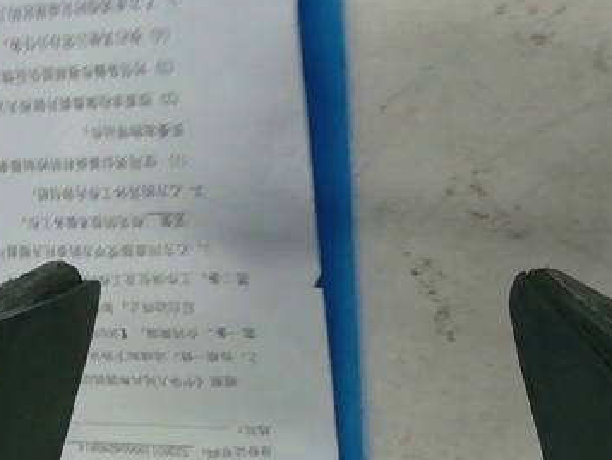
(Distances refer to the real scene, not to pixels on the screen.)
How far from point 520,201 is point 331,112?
2.51 inches

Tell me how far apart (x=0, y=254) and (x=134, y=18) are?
88 millimetres

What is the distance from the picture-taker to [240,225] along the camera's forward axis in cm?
23.3

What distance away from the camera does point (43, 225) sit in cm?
23.8

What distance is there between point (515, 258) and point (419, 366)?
46 mm

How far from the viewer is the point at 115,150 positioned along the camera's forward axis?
9.05 inches

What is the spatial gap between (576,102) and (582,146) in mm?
14

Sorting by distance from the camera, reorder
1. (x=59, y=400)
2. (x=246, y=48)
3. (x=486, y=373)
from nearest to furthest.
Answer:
(x=59, y=400)
(x=246, y=48)
(x=486, y=373)

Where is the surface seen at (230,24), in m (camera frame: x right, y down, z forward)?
(-0.022, -0.061, 0.218)

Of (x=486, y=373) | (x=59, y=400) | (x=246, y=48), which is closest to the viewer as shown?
(x=59, y=400)

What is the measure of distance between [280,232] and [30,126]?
0.084 metres

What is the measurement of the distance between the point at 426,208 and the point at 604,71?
2.61 inches

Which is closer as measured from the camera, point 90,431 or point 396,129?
point 396,129

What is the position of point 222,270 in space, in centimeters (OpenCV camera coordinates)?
(-2.6, 1.2, 23.7)

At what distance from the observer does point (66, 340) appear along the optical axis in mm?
137

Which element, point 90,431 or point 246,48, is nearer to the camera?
point 246,48

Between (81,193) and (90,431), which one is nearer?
(81,193)

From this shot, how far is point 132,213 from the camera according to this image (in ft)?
0.769

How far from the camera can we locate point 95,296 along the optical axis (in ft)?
0.508

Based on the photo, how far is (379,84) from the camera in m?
0.220

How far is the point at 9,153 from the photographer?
0.232 m

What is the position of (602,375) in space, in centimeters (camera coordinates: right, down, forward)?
(4.1, 2.0, 10.4)

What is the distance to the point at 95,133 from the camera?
0.229 meters
